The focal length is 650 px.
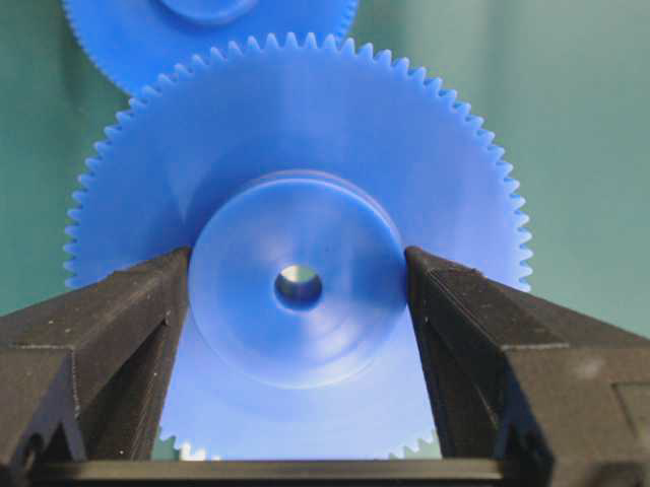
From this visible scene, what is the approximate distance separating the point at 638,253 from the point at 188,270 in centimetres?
29.8

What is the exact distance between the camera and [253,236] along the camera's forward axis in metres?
0.161

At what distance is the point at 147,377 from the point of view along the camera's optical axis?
14.1 centimetres

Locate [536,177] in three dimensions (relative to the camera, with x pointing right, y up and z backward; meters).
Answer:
(0.127, 0.035, -0.367)

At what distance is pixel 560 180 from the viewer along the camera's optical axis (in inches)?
14.46

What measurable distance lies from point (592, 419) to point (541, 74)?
0.316 m

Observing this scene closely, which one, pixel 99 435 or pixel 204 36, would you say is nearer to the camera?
pixel 99 435

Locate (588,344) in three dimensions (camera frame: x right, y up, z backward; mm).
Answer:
(41, -16, -96)

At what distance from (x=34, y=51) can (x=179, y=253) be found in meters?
0.281

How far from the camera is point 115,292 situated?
12.6cm

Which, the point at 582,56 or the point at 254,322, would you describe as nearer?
the point at 254,322

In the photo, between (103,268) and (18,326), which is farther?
(103,268)

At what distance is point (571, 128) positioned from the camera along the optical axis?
0.366 m

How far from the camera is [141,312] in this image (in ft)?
0.432

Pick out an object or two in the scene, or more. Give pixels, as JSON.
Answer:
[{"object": "small gear", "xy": [306, 142]}]

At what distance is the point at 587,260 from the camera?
370 millimetres

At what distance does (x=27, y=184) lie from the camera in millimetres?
383

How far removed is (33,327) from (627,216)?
13.62 inches
